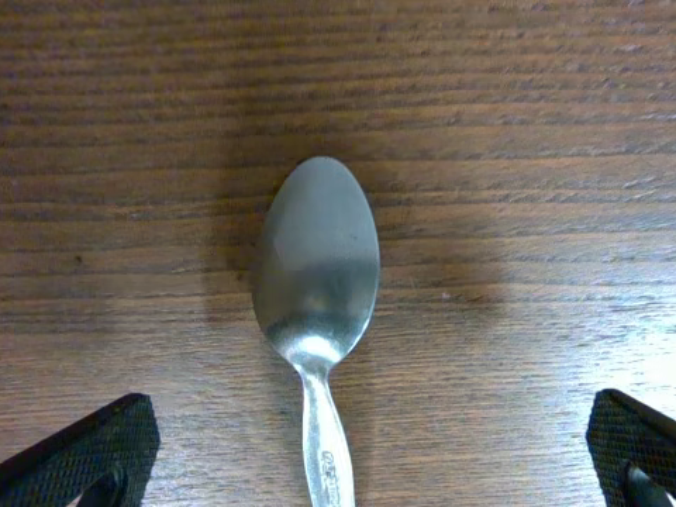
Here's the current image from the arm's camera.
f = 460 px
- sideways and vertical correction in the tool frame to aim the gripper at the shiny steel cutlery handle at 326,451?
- Left by 1.2 cm, down by 2.1 cm.
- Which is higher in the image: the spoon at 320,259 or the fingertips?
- The spoon at 320,259.
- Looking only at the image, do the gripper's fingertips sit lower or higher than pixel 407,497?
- Higher.
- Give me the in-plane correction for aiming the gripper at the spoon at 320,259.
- Left by 1.1 cm, up by 2.8 cm.
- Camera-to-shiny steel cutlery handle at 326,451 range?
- Approx. 11.2 cm.
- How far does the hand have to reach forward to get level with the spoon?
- Approx. 1.7 cm.
